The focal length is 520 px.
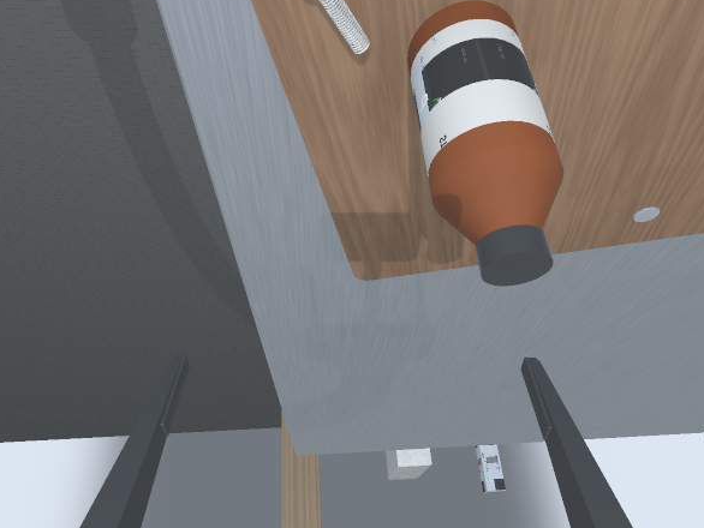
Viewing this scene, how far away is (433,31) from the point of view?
26.9cm

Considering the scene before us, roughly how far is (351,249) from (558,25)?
0.245 metres

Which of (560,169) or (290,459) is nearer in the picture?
(560,169)

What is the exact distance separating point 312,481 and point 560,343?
1.996m

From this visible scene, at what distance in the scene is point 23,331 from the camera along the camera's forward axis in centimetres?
249.2

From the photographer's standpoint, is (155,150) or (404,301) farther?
(155,150)

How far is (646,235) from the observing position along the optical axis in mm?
486

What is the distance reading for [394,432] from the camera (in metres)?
1.169

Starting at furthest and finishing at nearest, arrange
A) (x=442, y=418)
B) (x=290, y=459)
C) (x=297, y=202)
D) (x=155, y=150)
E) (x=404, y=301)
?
(x=290, y=459), (x=155, y=150), (x=442, y=418), (x=404, y=301), (x=297, y=202)

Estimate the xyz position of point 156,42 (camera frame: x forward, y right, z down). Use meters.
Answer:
(1.190, -0.446, -0.506)

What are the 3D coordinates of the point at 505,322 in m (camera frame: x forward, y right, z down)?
(0.646, 0.189, 0.072)

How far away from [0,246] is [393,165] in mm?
1964

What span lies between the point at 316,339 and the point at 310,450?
2.435 ft

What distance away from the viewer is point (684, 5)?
11.02 inches

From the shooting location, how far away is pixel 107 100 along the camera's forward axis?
1.322m

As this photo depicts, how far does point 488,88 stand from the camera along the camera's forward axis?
0.237 metres

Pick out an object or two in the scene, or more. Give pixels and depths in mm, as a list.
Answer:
- bottle (485, 138): 224 mm
- bolt (340, 15): 257 mm
- coin (646, 214): 450 mm

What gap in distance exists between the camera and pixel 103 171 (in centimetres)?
154.8
